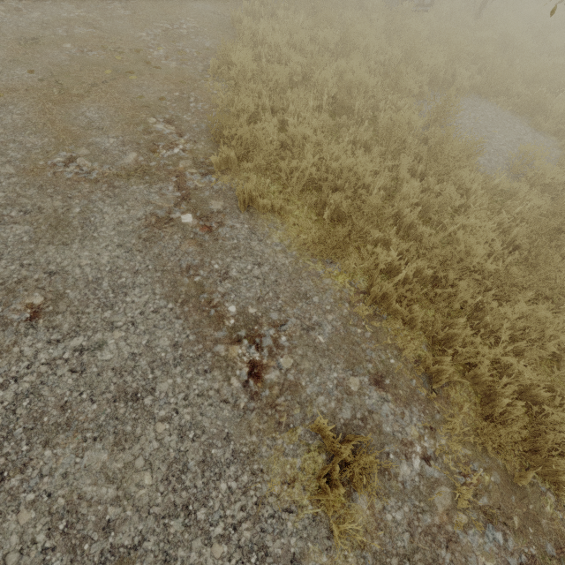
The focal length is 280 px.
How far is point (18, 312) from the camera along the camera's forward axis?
9.05 feet

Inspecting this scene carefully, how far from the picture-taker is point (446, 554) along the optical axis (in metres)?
2.31

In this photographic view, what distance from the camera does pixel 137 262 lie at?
10.6ft

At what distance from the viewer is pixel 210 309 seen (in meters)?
3.09

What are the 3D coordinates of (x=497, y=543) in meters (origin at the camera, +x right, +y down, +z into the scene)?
(1.83, 2.22, 2.41)

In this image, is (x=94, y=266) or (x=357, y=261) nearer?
(x=94, y=266)

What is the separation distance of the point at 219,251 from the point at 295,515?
2730 mm

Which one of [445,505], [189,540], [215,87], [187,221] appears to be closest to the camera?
[189,540]

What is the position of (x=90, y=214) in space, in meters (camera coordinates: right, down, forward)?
(-2.37, -0.83, 3.48)

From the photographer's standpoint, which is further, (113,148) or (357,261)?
(113,148)

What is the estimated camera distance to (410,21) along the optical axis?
8.11 m

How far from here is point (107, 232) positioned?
339 cm

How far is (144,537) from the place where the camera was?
2084 mm

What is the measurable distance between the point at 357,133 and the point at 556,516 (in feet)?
18.1

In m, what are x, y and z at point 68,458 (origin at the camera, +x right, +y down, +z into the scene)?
(-1.70, 1.40, 2.25)

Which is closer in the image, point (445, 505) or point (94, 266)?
point (445, 505)

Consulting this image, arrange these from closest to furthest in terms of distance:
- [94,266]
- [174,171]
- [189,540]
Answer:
[189,540] → [94,266] → [174,171]

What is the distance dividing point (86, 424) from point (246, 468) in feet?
4.61

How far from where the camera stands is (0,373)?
2471 millimetres

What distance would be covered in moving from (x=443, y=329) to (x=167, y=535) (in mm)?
3317

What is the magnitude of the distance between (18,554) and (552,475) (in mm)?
4376

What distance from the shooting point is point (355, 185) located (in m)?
4.31

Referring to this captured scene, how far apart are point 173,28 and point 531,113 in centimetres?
910
